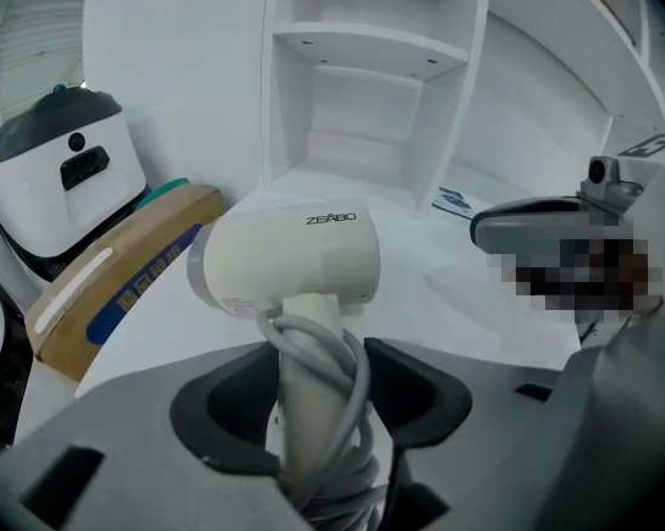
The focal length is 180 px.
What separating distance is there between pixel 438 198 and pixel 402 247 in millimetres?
204

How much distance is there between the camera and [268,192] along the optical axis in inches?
11.32

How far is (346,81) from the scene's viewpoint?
12.51 inches

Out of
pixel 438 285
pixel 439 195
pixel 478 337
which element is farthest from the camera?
pixel 439 195

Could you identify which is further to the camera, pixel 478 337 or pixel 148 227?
pixel 148 227

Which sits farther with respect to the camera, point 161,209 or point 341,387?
point 161,209

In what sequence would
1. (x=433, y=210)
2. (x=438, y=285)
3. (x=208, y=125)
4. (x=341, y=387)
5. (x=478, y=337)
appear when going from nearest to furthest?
(x=341, y=387), (x=478, y=337), (x=438, y=285), (x=433, y=210), (x=208, y=125)

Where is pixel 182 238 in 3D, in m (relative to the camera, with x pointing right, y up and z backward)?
(-0.392, 0.065, -0.394)

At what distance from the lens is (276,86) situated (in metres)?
0.192

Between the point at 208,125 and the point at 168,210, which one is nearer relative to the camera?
the point at 168,210

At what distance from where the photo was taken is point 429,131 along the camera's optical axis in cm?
26.1

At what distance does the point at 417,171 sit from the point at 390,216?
133 millimetres

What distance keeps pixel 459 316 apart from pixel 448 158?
8.43 inches

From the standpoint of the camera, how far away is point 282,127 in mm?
262

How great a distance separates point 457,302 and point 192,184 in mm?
734

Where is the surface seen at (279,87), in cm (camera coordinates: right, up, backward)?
(-7.7, 26.9, -19.9)

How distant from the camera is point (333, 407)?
0.253 ft

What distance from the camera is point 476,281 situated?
20.1 centimetres

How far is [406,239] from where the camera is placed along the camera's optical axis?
240 mm

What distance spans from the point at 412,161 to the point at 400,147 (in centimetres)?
9.3

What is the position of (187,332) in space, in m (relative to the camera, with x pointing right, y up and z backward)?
(-0.124, -0.061, -0.130)

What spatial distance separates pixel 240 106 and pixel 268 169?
0.342m

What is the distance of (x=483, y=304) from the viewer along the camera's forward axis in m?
0.177
